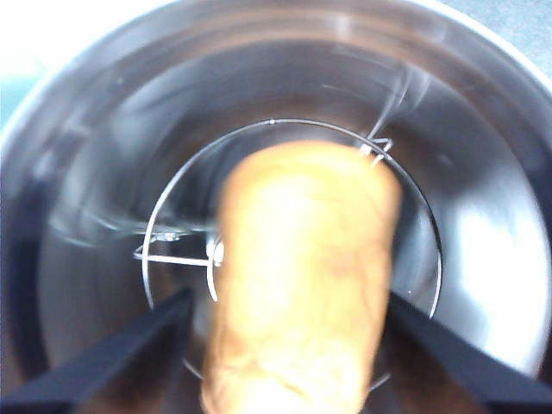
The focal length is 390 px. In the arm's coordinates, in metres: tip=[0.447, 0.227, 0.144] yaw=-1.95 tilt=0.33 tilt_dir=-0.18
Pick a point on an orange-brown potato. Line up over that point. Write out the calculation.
Orange-brown potato: pixel (302, 276)
Where the gripper would land: (286, 299)
Error right in the image ≈ 0.006 m
Error up in the image ≈ 0.014 m
Image right, in the arm's axes = (cos(yaw), sin(yaw)) = (cos(-1.95), sin(-1.95)) = (-0.370, -0.929)
Image up, in the arm's axes = (-sin(yaw), cos(yaw)) = (0.929, -0.370)
Move = error right · image right + error up · image up = 0.006 · (-0.370, -0.929) + 0.014 · (0.929, -0.370) = (0.011, -0.011) m
Target = tip + move = (0.447, 0.227) + (0.011, -0.011) = (0.458, 0.216) m
Distance to move = √(0.011² + (-0.011)²) = 0.016 m
Lined up before the move (within 0.02 m)? 0.016 < 0.02, so yes
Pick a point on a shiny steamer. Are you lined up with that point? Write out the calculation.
Shiny steamer: pixel (483, 172)
Where the gripper would land: (286, 299)
Error right in the image ≈ 0.064 m
Error up in the image ≈ 0.041 m
Image right, in the arm's axes = (cos(yaw), sin(yaw)) = (cos(-1.95), sin(-1.95)) = (-0.370, -0.929)
Image up, in the arm's axes = (-sin(yaw), cos(yaw)) = (0.929, -0.370)
Move = error right · image right + error up · image up = 0.064 · (-0.370, -0.929) + 0.041 · (0.929, -0.370) = (0.014, -0.075) m
Target = tip + move = (0.447, 0.227) + (0.014, -0.075) = (0.461, 0.152) m
Distance to move = √(0.014² + (-0.075)²) = 0.076 m
Lined up (within 0.02 m)? 0.076 ≥ 0.02, so no
